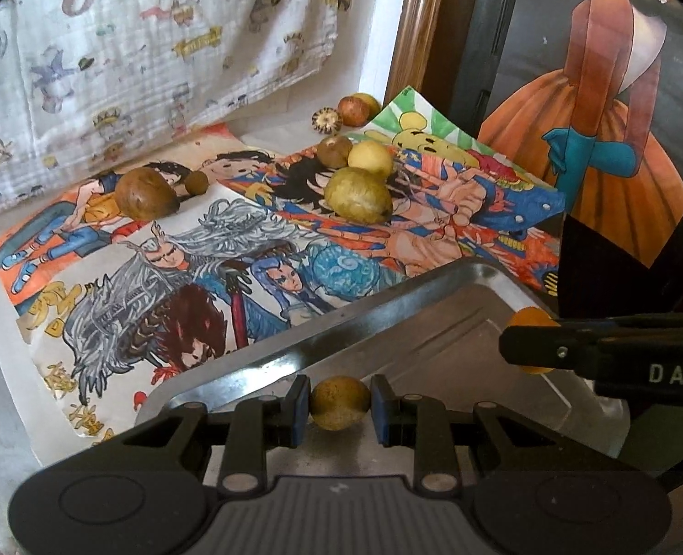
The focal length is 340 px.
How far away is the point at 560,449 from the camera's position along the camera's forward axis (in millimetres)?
59

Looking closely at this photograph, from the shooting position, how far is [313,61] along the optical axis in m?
0.494

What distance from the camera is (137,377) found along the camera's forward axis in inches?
6.38

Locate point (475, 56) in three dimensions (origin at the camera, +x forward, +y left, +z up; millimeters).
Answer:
(668, -331, 558)

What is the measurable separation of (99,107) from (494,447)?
0.417 m

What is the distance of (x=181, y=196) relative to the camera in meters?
0.329

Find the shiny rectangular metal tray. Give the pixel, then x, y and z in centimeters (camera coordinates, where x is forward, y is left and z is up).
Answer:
(290,331), at (19.9, 3.0, -3.2)

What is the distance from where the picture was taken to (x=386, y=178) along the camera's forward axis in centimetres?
40.1

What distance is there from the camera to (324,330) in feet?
0.666

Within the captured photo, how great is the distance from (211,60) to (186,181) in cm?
17.5

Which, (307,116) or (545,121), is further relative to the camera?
(545,121)

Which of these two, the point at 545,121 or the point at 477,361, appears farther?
the point at 545,121

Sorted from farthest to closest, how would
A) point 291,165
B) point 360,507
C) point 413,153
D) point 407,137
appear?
point 407,137
point 413,153
point 291,165
point 360,507

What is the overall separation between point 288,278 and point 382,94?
0.578 meters

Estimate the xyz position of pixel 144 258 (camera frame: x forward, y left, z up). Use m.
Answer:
(0.246, 0.162, 0.018)

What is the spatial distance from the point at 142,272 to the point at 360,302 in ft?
0.556

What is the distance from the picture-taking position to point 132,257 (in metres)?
0.245

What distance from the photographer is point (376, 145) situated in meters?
0.388
